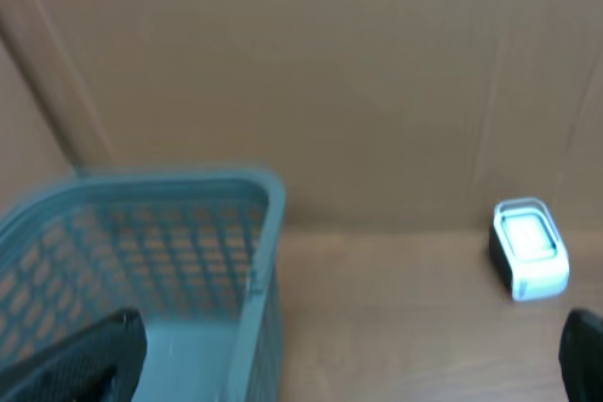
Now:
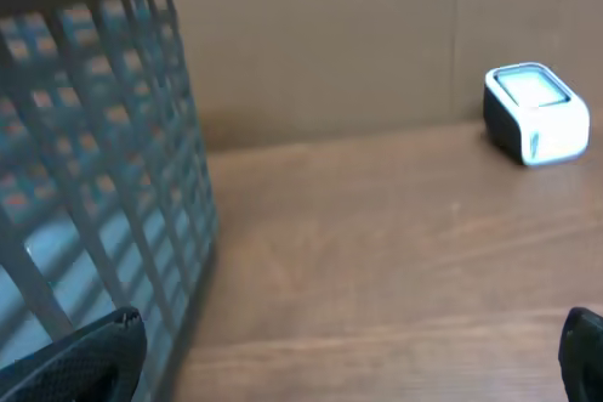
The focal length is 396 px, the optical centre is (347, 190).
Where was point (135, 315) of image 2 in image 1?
on the gripper
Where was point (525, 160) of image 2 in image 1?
[514, 298]
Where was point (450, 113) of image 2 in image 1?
[463, 217]
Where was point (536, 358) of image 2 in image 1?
out of view
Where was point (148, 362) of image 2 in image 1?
on the gripper
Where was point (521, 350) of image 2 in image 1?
out of view
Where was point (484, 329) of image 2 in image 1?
out of view
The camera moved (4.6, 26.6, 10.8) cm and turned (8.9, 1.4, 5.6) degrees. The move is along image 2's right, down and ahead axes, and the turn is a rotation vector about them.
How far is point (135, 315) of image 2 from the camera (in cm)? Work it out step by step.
Match in image 1: it moves with the camera, so can't triangulate
Estimated depth ≈ 8.7 cm
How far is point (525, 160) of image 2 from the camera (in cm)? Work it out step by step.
Match in image 1: (514, 298)
Lens distortion: small
With the camera's turn undone = (514, 298) rotated by (-8.9, -1.4, -5.6) degrees = (524, 348)
Disparity in y = 348 - 160 = 188 px
Pixels from centre = 348 - 190 = 158 px
Depth = (focal length × move down - pixels from centre × move ahead) / disparity = (396 × 26.6 - 158 × 10.8) / 188 = (10533.6 - 1706.4) / 188 = 8827.2 / 188 = 47.0 cm
